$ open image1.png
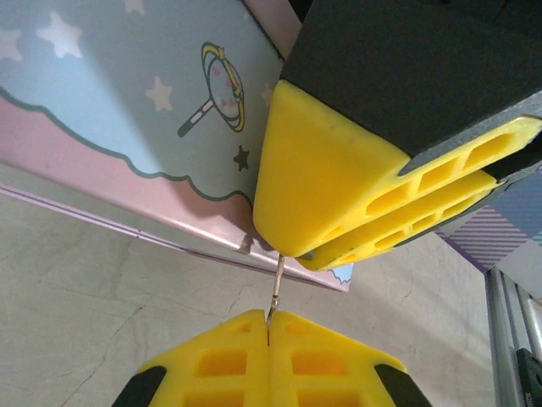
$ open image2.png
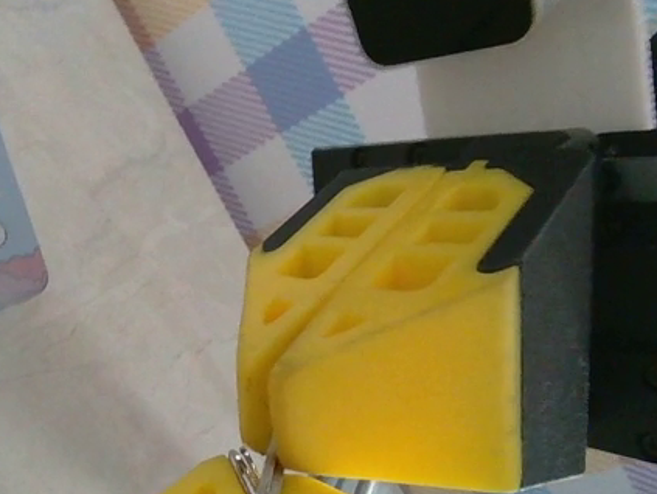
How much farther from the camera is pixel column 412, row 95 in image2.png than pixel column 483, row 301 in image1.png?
22.5 centimeters
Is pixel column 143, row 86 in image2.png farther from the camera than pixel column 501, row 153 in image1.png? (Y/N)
Y
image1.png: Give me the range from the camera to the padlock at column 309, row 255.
9.2 centimeters
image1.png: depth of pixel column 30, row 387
15.4 centimeters
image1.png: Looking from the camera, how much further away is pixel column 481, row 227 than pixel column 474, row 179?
50.9 centimeters
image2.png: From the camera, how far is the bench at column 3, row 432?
33.5 centimeters
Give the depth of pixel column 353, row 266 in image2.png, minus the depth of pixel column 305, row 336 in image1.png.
2.4 centimeters
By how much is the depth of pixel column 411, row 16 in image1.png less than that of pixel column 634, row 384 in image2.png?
7.0 centimeters
